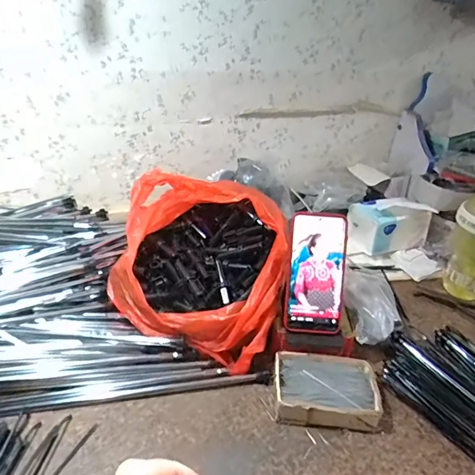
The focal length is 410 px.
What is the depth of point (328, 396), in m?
0.515
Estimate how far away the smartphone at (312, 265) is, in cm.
56.8
